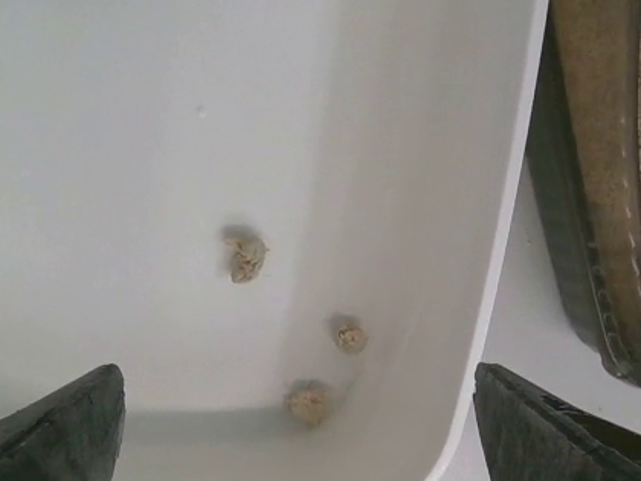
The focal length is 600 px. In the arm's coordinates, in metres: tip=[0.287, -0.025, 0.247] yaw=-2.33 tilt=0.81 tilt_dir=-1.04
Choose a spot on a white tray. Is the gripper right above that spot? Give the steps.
White tray: at (52, 116)
Spot straight below the gripper: (198, 296)
Gap right in the picture ≈ -0.080 m
Gap up in the picture ≈ 0.106 m
Picture right, in the arm's axes = (cos(yaw), sin(yaw)) = (cos(-2.33), sin(-2.33)) = (-0.688, -0.725)
Picture up, in the arm's axes = (-sin(yaw), cos(yaw)) = (0.725, -0.688)
Move = gap right × picture right + gap up × picture up = -0.080 × (-0.688, -0.725) + 0.106 × (0.725, -0.688) = (0.132, -0.015) m
New position = tip + move = (0.287, -0.025) + (0.132, -0.015) = (0.419, -0.040) m
Length of the move = √(0.132² + (-0.015)²) = 0.133 m
Lined up (within 0.02 m)? 0.133 ≥ 0.02, so no
